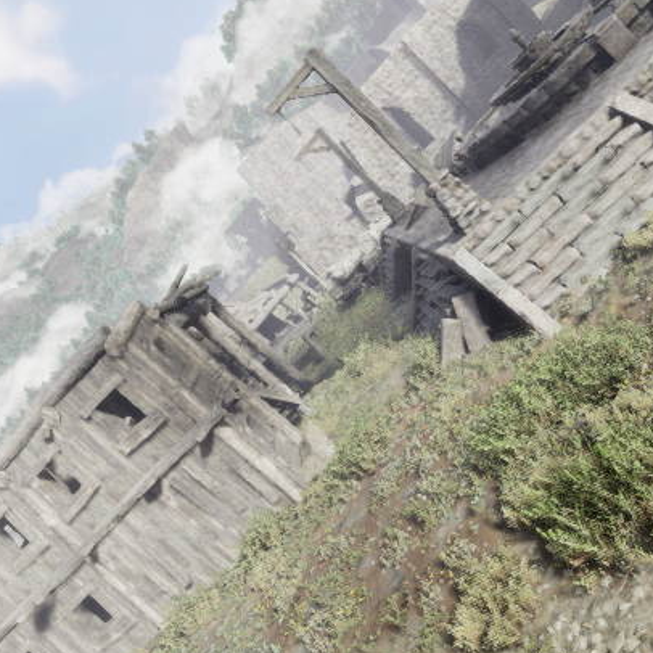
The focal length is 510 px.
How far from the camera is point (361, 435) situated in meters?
10.4

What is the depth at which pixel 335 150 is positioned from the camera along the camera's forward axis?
20.0 meters

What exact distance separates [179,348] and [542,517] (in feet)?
30.3

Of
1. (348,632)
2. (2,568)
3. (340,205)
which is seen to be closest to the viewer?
(348,632)

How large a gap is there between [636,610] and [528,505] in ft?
5.44

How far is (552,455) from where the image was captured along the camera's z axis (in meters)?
6.53

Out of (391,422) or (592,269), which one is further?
(391,422)

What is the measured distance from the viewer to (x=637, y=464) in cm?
471

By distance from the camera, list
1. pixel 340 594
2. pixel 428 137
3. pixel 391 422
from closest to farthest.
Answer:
pixel 340 594, pixel 391 422, pixel 428 137

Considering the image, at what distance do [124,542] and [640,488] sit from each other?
34.3ft

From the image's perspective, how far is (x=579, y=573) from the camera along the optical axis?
4.99 m

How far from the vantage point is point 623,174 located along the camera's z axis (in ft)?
30.7

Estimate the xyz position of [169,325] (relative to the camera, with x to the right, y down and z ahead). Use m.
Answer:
(-3.99, -0.02, 12.56)

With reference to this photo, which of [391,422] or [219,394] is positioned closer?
[391,422]

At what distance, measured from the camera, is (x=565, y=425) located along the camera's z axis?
262 inches

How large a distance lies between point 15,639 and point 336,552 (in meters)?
9.67

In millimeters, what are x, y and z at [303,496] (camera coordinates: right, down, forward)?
(-550, 3571, 10823)

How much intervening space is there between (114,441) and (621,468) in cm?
948

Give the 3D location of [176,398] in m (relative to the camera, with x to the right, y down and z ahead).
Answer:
(-3.23, 1.52, 10.63)

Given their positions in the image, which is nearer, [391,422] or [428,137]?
[391,422]

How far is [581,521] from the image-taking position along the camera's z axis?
5.16m

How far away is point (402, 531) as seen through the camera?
7348 millimetres

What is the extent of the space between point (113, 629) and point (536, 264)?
40.0ft
